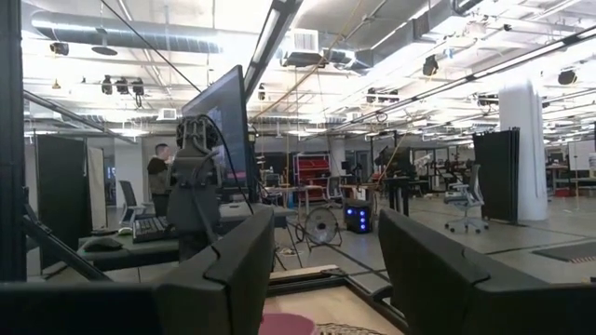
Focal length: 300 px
**Before grasping the pink bowl at pixel (x=282, y=320), what lateral and vertical alignment move is needed? Use a full sentence.**
Centering the claw on the pink bowl at pixel (x=282, y=320) means moving it 4cm left and 35cm down.

**Advance the TCP 56cm along its approach direction: would it remain short of the pink bowl at pixel (x=282, y=320)?**
No

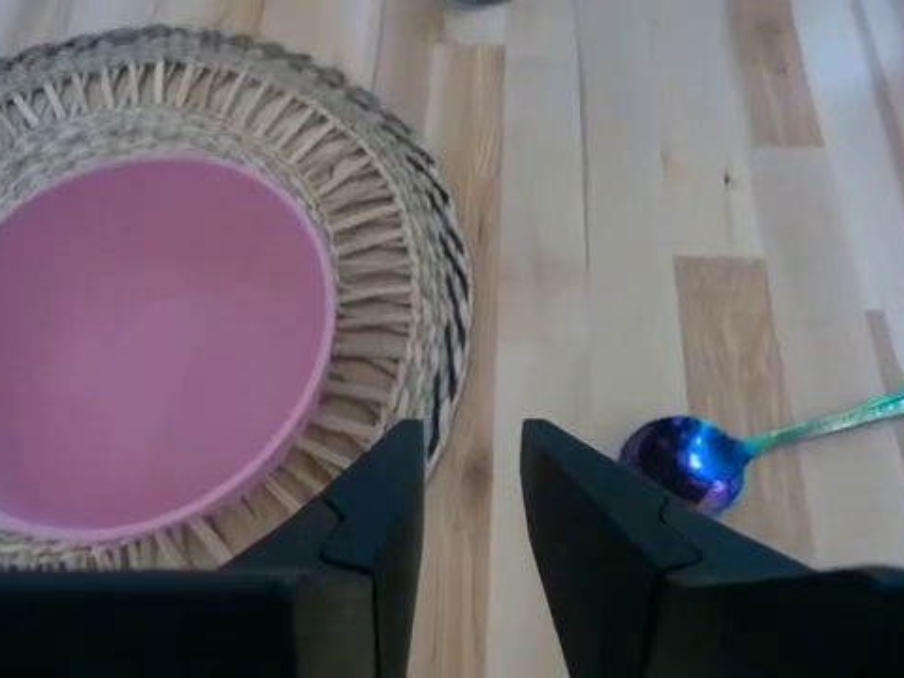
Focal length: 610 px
**Before grasping the spoon at pixel (x=682, y=451), what lateral and vertical alignment move is needed? Use a full sentence.**
Centering the claw on the spoon at pixel (x=682, y=451) means moving it 10cm right and 7cm down.

**Advance the TCP 30cm along its approach direction: would it remain short of the spoon at pixel (x=682, y=451)?**
No

